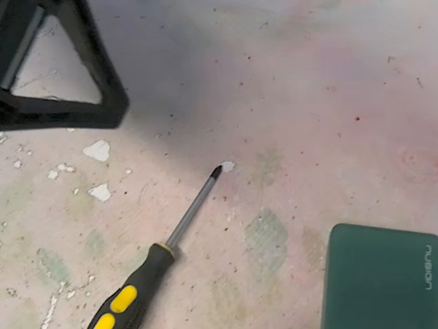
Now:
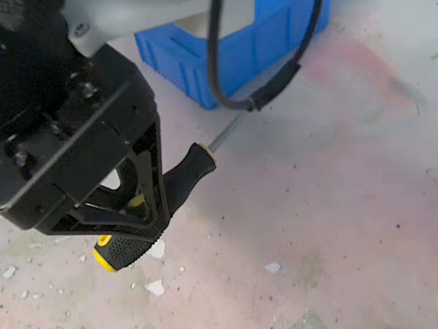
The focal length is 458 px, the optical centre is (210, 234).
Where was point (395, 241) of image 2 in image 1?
[354, 134]
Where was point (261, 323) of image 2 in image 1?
[215, 224]
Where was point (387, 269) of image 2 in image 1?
[346, 163]
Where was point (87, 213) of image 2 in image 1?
moved
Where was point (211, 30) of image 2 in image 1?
moved
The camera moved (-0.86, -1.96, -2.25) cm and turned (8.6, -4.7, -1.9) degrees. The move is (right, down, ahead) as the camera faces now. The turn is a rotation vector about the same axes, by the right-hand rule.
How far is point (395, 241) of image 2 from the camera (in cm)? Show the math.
In image 1: (354, 134)
Lens distortion: small, but non-square pixels can throw off triangulation
Depth ≈ 36.4 cm
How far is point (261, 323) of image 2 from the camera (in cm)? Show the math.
In image 1: (215, 224)
Lens distortion: small, but non-square pixels can throw off triangulation
Depth ≈ 34.1 cm
